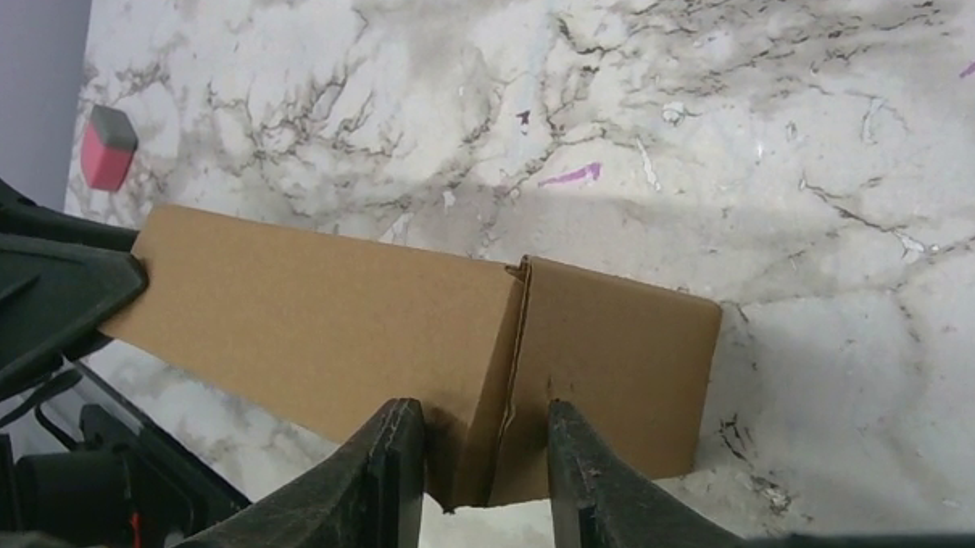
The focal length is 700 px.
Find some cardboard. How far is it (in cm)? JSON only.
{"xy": [327, 324], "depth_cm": 17.9}
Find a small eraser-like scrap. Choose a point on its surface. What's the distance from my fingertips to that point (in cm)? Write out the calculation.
Where the fingertips would meet: pixel (485, 417), depth ≈ 14.9 cm
Small eraser-like scrap: pixel (110, 134), depth ≈ 49.0 cm
Ahead = object depth − fingertip depth = 49.0 − 14.9 = 34.1 cm
Right of the fingertips ≈ -27.7 cm
Down from the fingertips ≈ -15.6 cm
Total distance = √(ahead² + right² + down²) = √(34.1² + (-27.7)² + (-15.6)²) = 46.6 cm
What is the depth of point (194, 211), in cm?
23.3
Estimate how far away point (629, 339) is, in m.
0.173
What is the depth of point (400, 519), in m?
0.108
